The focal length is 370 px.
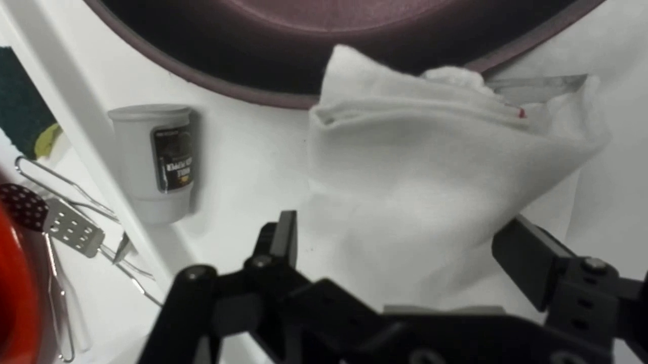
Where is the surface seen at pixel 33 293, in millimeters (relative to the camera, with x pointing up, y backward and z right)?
(-87, -288, -224)

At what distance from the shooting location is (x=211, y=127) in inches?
9.52

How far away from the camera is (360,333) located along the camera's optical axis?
3.10 inches

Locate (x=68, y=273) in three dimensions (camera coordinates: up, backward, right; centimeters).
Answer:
(-7.3, -29.7, -20.3)

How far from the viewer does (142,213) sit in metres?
0.233

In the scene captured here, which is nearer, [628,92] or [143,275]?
[628,92]

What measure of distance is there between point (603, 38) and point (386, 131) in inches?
4.90

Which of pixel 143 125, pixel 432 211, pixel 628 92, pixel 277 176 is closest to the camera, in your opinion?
pixel 432 211

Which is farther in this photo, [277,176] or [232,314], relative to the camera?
[277,176]

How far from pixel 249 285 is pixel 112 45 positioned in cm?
22.0

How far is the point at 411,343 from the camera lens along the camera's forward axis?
0.075 metres

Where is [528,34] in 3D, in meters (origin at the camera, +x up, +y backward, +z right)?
(0.056, -0.140, 0.077)

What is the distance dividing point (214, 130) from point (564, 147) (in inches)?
7.63

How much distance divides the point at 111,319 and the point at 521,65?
33.3cm

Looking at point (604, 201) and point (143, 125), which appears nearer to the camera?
point (604, 201)

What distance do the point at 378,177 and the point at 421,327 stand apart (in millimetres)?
75

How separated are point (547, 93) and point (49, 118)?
0.309 metres

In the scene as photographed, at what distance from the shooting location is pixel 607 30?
17.3 centimetres

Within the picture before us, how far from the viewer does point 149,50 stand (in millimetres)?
174

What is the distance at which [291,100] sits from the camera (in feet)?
0.540

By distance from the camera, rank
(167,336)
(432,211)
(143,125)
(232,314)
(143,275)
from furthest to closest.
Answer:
(143,275) → (143,125) → (432,211) → (232,314) → (167,336)

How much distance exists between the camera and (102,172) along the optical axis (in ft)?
0.786

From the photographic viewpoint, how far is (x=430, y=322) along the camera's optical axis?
0.275 feet
